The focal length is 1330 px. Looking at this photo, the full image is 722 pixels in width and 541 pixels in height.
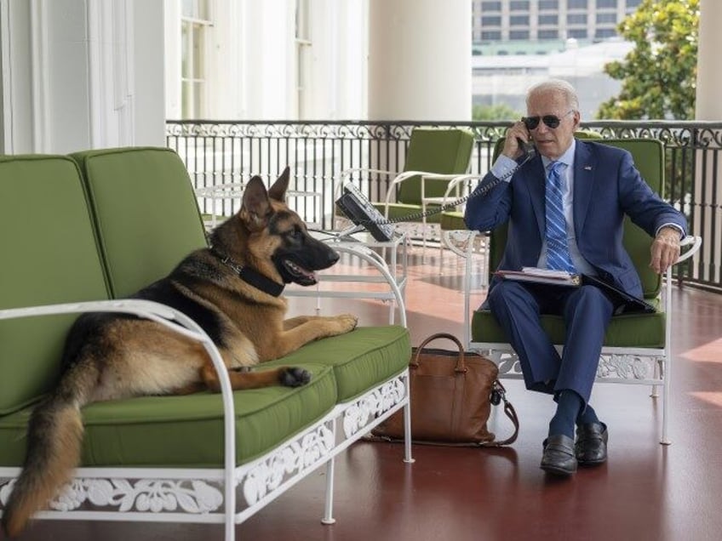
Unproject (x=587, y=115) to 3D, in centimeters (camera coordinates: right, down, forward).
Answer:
(838, -576, 4941)

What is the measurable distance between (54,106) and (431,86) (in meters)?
7.08

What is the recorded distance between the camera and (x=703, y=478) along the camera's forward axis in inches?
158

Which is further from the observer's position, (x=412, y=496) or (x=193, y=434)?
(x=412, y=496)

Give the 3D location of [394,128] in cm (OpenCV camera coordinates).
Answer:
(29, -121, 1137)

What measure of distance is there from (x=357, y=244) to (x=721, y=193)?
176 inches

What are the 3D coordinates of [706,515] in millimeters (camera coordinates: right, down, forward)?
(938, 668, 3621)

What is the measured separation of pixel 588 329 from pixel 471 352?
42 centimetres

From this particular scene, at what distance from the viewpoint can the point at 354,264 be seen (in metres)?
9.59

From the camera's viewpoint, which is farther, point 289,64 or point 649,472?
point 289,64

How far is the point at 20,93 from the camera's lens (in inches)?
183

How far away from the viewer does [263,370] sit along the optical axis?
10.3 ft

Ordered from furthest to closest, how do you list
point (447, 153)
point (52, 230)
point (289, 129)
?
1. point (289, 129)
2. point (447, 153)
3. point (52, 230)

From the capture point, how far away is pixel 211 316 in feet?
11.1

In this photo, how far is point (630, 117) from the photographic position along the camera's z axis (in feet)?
61.4

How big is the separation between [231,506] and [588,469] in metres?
1.70

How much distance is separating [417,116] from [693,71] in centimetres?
781

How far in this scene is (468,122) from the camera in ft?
34.8

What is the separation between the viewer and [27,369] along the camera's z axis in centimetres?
302

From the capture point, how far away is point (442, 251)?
9820mm

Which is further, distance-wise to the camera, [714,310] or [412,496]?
[714,310]

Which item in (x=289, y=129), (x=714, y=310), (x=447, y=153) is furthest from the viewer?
(x=289, y=129)

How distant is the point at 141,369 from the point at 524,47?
160 feet
